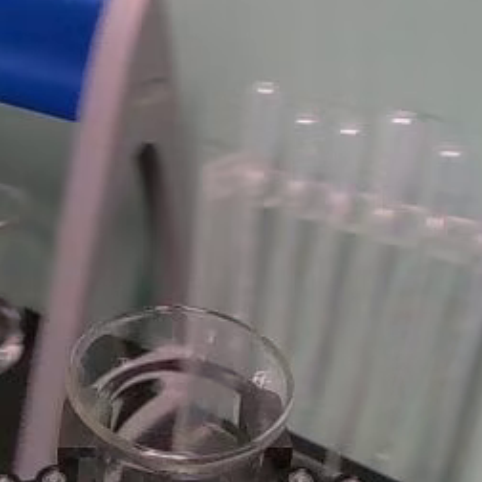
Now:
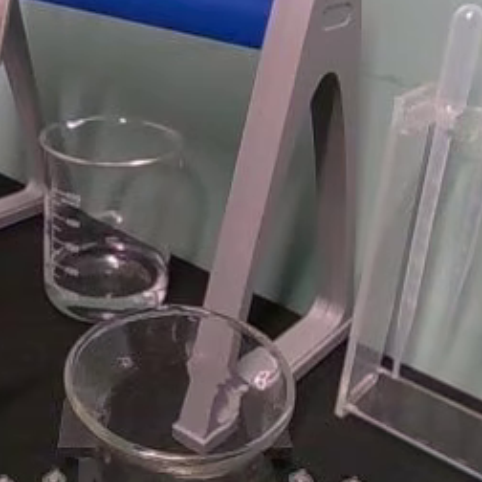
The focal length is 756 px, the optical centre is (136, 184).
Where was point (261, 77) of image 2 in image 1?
[80, 148]
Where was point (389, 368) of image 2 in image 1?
hidden
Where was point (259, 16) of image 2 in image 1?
[79, 91]
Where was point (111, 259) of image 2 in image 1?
out of view
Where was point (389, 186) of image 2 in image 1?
[207, 247]
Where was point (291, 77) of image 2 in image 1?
[107, 149]
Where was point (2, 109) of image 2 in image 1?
out of view
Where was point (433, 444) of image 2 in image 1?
out of view
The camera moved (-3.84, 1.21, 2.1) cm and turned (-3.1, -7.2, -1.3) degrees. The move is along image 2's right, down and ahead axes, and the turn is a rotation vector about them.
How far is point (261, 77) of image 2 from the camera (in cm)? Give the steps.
Same point in image 1: (80, 148)
Lens distortion: small
With the camera's turn undone = (80, 148) rotated by (3.1, 7.2, 1.3) degrees = (176, 107)
Disparity in x = 176 - 261 = -85 px
Pixels from centre = 176 - 136 = 40 px
Depth = (focal length * move right - pixels from centre * move ahead) / disparity = (756 * (-3.84) - 40 * 2.1) / (-85) = (-2903.04 - 84) / (-85) = -2987.04 / (-85) = 35.1 cm
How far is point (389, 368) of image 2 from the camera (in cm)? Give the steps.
Same point in image 1: hidden, so can't triangulate
Depth ~ 46.3 cm
